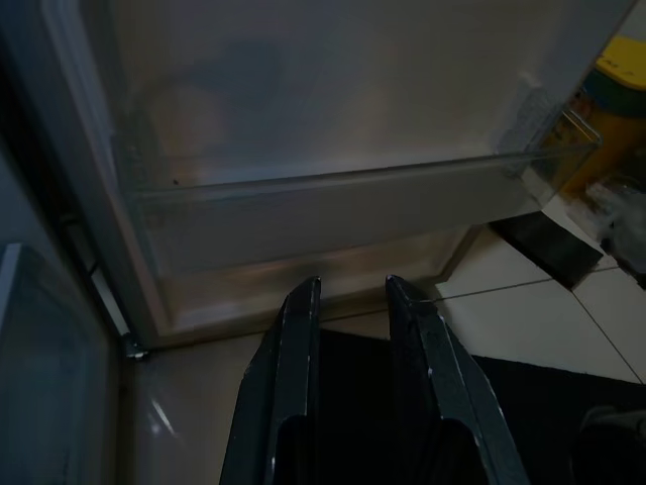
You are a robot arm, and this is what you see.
From the lens, pixel (119, 366) is about fifty-seven centimetres away.
The depth of pixel (286, 157) is forty centimetres.
In this image, the depth of pixel (59, 169) is roughly thirty-two centimetres.
The estimated distance from pixel (59, 169) to pixel (119, 366) is thirty-five centimetres.
